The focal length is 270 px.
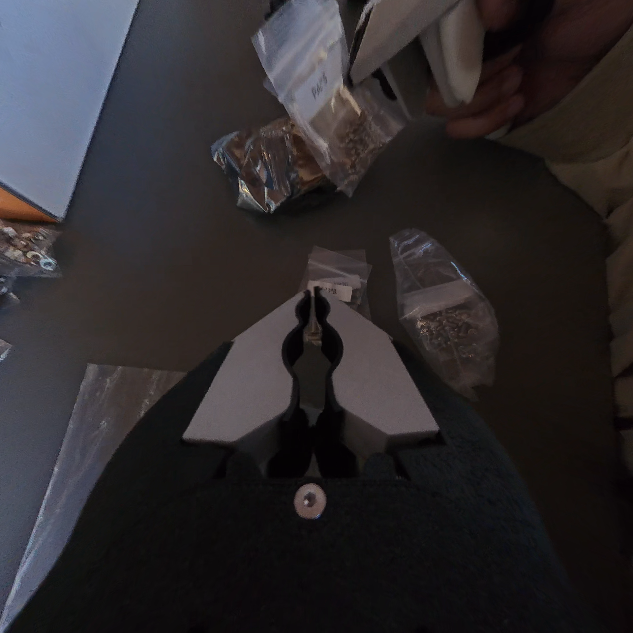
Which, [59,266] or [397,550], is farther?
[59,266]

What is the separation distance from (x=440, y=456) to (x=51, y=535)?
0.688 feet

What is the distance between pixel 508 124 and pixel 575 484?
0.247 m

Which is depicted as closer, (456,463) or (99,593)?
(99,593)

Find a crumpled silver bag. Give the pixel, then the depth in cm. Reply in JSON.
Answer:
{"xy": [270, 167], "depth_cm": 16.8}

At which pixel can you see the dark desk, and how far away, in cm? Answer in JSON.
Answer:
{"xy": [154, 239], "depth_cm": 18.8}

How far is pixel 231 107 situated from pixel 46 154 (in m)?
0.132

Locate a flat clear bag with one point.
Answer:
(103,411)

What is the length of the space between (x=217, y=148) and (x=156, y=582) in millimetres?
222

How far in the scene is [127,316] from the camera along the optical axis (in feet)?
0.571

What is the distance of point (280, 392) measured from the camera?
0.250 feet

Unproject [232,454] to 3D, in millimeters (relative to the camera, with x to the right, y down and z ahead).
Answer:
(-20, 32, 62)

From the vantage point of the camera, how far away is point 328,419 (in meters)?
0.163

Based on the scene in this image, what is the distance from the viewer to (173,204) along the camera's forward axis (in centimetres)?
19.5

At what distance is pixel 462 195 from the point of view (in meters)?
0.208

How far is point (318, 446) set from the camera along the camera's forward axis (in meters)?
0.161

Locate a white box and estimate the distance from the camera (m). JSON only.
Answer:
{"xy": [51, 85], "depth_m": 0.171}

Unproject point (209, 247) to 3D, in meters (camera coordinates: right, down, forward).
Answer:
(-0.076, -0.049, 0.188)

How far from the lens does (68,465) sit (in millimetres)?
152

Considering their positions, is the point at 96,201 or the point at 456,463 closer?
the point at 456,463

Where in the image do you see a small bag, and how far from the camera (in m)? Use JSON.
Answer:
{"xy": [337, 274], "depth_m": 0.188}

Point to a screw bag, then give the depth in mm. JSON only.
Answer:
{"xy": [445, 328], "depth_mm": 170}

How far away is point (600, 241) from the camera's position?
0.204m
